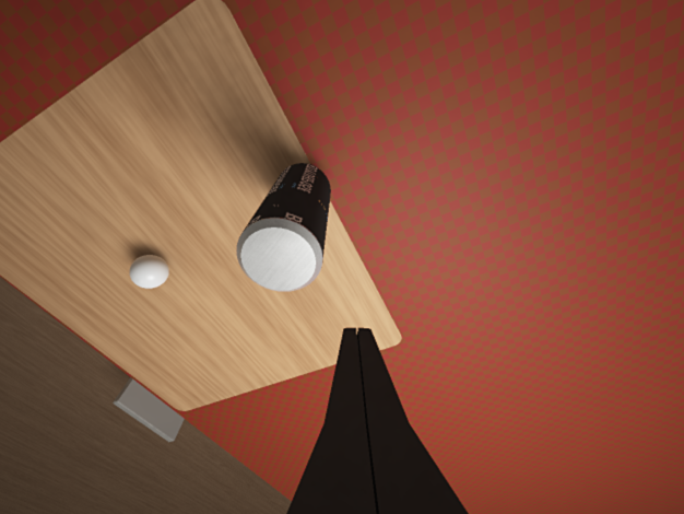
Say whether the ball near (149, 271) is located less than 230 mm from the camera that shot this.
nope
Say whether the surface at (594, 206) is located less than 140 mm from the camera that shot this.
nope
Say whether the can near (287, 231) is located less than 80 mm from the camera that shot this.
nope
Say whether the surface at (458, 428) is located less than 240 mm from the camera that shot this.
nope
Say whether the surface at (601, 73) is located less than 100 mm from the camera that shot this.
nope
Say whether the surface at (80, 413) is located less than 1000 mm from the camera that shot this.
nope
